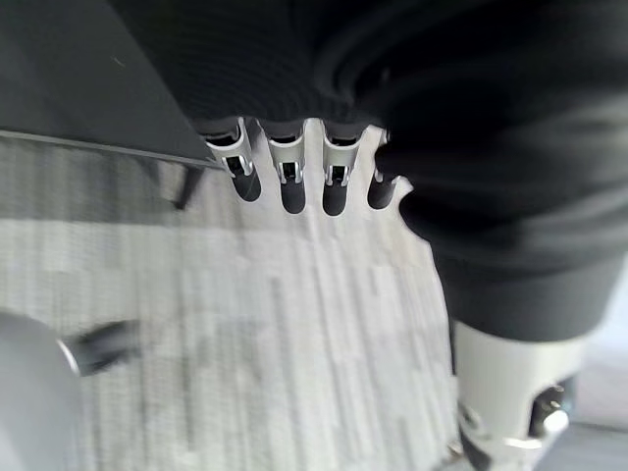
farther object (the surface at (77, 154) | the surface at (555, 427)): The surface at (77, 154).
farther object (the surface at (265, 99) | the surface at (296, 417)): The surface at (296, 417).
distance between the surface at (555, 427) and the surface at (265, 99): 0.119 m.
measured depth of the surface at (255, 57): 0.064 m.
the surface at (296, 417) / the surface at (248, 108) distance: 0.709 m.
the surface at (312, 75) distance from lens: 0.067 m.
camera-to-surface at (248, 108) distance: 0.080 m.
